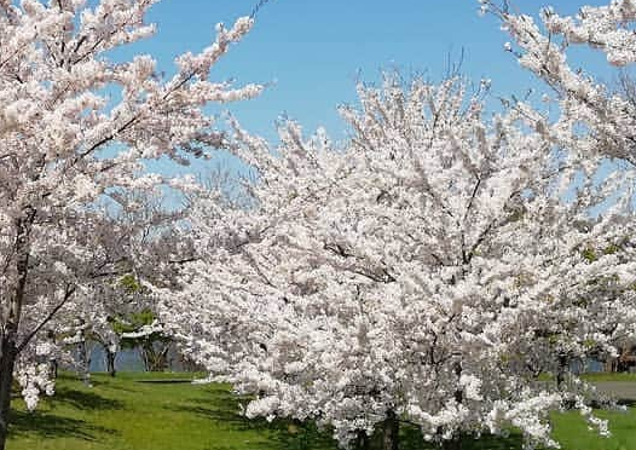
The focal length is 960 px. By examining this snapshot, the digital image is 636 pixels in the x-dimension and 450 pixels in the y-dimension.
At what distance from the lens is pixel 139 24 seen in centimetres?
1557

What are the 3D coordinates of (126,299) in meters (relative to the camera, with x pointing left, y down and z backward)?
(3.36, 1.30, -16.86)

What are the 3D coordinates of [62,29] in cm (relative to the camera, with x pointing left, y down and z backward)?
(406, -309, -1485)

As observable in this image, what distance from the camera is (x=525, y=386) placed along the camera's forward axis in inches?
585

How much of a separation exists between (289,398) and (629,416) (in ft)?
50.2

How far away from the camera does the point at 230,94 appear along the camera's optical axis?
1489 cm

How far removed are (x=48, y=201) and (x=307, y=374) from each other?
19.3 ft

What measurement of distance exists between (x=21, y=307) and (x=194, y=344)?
11644 millimetres

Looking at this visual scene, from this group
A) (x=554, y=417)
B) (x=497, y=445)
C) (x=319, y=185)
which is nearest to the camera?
(x=319, y=185)

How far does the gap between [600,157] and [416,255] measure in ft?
12.9

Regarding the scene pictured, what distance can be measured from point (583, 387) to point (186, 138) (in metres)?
7.07

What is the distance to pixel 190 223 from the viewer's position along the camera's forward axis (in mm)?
33423

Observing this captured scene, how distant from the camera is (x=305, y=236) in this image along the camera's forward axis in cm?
1728

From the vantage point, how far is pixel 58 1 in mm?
15248

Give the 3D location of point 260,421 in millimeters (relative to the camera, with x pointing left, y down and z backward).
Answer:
(1750, 5830, -29360)

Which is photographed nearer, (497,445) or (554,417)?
(497,445)

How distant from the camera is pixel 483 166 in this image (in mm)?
15157

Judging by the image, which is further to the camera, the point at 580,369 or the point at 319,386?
the point at 580,369

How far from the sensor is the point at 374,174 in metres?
16.4

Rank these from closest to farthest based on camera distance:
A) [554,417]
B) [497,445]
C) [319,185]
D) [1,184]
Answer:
[1,184] < [319,185] < [497,445] < [554,417]

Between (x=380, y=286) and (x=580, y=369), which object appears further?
(x=580, y=369)

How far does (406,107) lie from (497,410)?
10.5 metres

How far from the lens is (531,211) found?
609 inches
